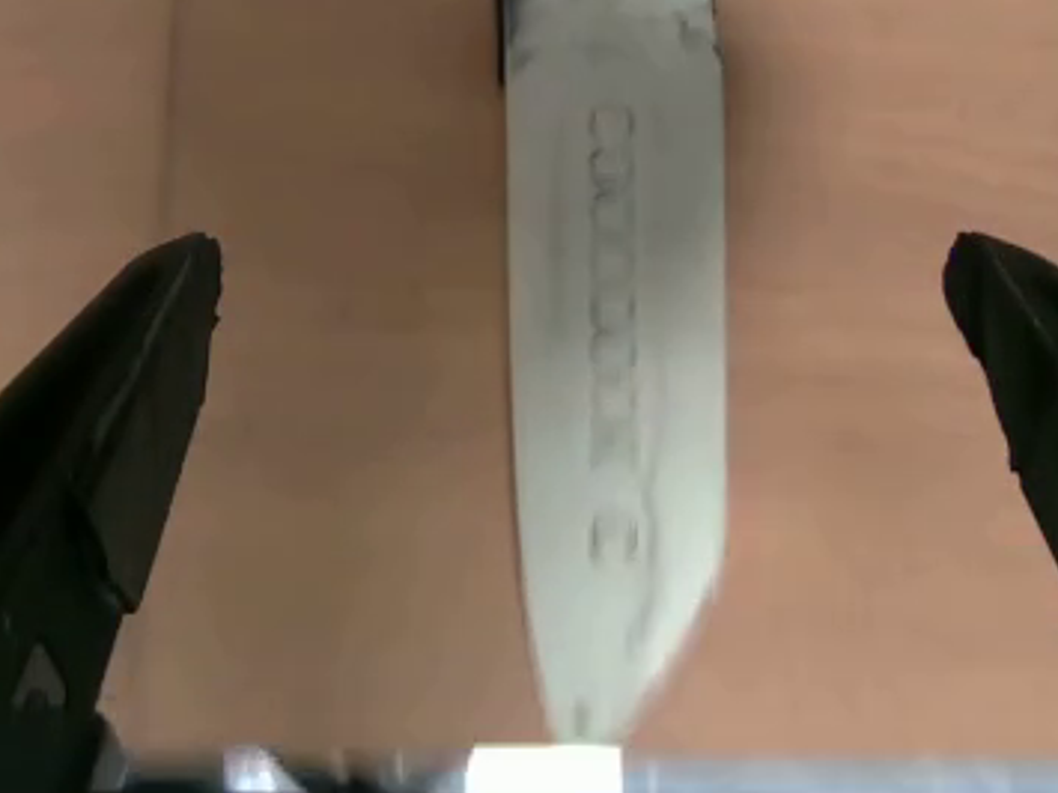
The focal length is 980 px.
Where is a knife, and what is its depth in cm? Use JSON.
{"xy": [612, 40], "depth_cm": 21.5}
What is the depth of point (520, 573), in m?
0.21
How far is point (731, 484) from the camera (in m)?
0.22
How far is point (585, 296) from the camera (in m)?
0.21
